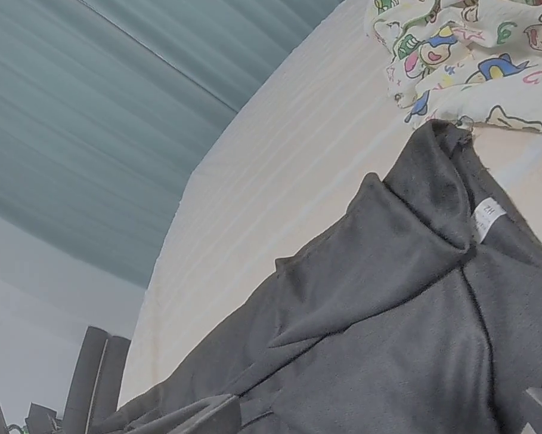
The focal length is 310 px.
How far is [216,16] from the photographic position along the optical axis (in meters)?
1.439

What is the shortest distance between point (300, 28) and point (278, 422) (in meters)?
1.666

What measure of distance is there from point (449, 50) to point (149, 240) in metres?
2.348

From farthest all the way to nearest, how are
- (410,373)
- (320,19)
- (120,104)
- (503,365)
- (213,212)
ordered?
(120,104) → (320,19) → (213,212) → (410,373) → (503,365)

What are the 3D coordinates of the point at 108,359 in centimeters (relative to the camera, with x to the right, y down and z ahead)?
(-118.1, 93.1, 202.2)

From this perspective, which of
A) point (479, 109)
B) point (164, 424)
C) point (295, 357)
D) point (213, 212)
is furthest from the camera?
point (213, 212)

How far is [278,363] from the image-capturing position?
0.770ft

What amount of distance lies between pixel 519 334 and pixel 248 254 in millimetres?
364

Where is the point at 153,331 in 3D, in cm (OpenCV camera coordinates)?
(-28.7, 25.7, 71.5)

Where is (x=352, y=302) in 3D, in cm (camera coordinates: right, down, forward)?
(5.2, 5.6, 19.4)

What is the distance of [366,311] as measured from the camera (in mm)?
180

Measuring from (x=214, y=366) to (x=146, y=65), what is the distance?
66.63 inches

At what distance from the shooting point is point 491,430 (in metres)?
0.084

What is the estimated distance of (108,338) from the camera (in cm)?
212.2

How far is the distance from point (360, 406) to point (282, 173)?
14.93 inches

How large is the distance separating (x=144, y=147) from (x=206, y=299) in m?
1.629

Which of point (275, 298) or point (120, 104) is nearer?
point (275, 298)

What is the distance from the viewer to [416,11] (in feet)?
0.874

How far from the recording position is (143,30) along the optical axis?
147.5 centimetres

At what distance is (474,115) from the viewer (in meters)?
0.184

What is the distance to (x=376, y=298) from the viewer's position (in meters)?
0.175

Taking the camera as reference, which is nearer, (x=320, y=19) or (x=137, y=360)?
(x=137, y=360)

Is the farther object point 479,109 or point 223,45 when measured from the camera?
point 223,45
